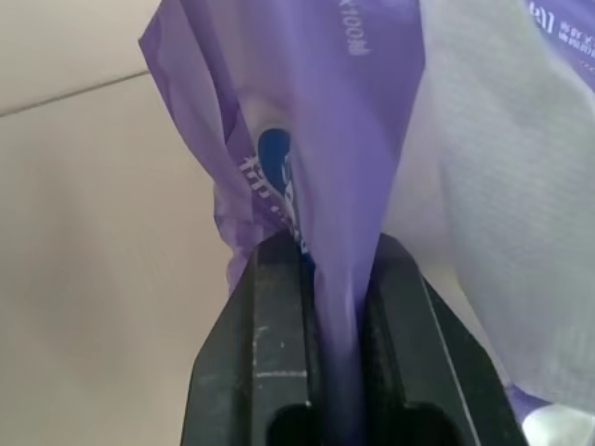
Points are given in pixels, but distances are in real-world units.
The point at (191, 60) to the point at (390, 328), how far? 6.9 cm
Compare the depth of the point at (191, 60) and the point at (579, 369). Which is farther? the point at (191, 60)
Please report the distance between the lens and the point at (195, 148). 11.2 cm
